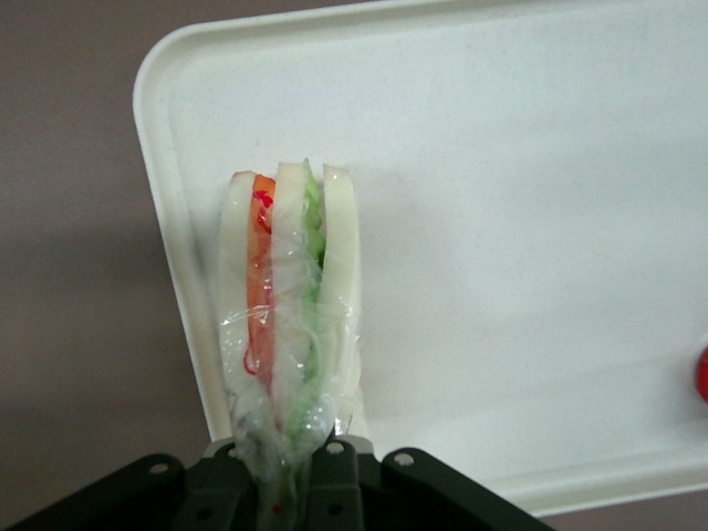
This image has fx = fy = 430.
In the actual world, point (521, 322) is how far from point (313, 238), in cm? Straight line: 13.4 centimetres.
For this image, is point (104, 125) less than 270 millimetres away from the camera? Yes.
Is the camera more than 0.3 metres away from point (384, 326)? No.
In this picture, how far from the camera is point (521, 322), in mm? 225 millimetres, roughly.
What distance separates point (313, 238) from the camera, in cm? Its depth is about 14.7 centimetres.
